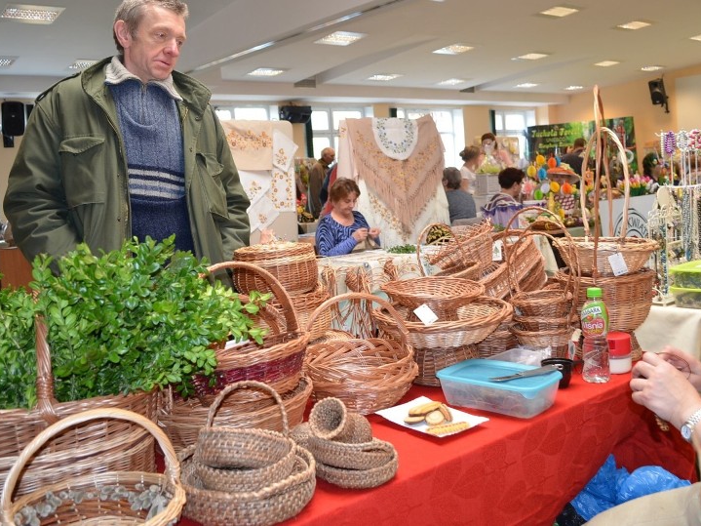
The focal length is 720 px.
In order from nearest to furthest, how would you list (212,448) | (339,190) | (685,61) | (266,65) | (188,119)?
(212,448)
(188,119)
(339,190)
(266,65)
(685,61)

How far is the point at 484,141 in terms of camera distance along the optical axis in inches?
354

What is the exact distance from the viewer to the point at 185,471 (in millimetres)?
1246

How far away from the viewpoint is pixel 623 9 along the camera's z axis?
32.8 ft

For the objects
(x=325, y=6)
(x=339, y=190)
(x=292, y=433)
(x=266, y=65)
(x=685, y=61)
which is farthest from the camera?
(x=685, y=61)

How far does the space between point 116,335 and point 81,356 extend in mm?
62

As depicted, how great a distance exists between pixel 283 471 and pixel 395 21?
940 cm

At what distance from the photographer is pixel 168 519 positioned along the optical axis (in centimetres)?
101

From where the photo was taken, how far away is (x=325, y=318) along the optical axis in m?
2.27

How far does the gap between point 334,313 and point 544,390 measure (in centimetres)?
182

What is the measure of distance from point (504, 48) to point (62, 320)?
1240 centimetres

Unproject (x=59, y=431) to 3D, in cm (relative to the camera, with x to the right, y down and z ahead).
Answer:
(-43, 25, 109)

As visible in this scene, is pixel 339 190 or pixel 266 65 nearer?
pixel 339 190

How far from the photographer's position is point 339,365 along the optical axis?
70.7 inches

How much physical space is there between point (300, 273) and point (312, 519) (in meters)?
1.38

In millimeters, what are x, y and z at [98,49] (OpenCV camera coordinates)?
(-3569, -3032, 10318)

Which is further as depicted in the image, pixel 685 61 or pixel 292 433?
pixel 685 61

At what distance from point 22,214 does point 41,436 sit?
1.26 meters

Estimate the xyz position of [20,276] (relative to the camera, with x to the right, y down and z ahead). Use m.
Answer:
(-3.85, 0.16, 8.53)

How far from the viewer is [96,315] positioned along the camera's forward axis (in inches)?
44.8

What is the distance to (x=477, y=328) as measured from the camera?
1.81 metres

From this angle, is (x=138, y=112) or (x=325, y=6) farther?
(x=325, y=6)

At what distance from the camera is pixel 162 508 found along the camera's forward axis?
43.6 inches
